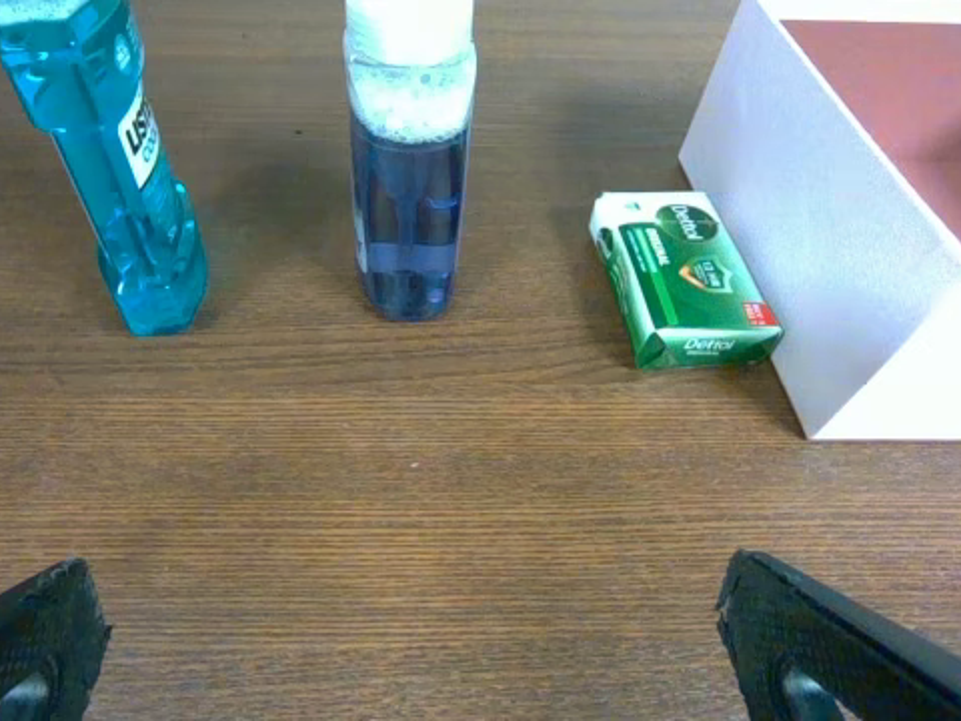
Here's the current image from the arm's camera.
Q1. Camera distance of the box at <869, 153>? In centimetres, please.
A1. The box at <869, 153> appears at a camera distance of 21.8 centimetres.

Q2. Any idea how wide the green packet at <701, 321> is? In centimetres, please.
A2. Measured across, the green packet at <701, 321> comes to 5.6 centimetres.

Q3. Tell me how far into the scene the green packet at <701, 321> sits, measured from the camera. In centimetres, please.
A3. The z-distance from the camera to the green packet at <701, 321> is 25.9 centimetres.

